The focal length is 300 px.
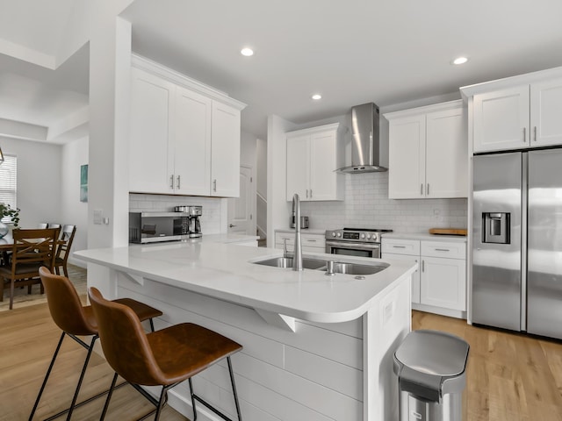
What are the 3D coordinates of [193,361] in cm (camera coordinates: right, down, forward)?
(-34, 59, 116)

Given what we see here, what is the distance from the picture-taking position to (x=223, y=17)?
242 cm

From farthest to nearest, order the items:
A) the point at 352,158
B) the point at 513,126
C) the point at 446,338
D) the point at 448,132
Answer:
the point at 352,158
the point at 448,132
the point at 513,126
the point at 446,338

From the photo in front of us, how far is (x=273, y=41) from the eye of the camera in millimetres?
2773

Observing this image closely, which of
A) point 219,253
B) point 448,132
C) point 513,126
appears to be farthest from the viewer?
point 448,132

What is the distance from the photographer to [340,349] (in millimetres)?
1146

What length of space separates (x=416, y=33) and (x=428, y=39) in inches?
6.8

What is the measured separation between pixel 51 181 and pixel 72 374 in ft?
19.6

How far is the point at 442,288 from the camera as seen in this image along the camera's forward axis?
3.43m

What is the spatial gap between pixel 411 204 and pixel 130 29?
3.84 metres

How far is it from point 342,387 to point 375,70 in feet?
10.6

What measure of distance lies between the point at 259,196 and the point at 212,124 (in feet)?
10.5

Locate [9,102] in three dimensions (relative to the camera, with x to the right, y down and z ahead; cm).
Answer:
(-434, -173, 476)

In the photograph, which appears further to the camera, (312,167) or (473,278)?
(312,167)

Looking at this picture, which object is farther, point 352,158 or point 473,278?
point 352,158

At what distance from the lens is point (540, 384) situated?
83.4 inches

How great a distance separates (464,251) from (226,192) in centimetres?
279

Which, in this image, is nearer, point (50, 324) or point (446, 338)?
point (446, 338)

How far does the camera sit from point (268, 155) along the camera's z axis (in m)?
4.92

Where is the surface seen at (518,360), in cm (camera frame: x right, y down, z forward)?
(197, 124, 247)

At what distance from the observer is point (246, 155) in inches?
231

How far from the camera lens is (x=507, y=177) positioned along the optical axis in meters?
2.97

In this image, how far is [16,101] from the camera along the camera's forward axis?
474 cm
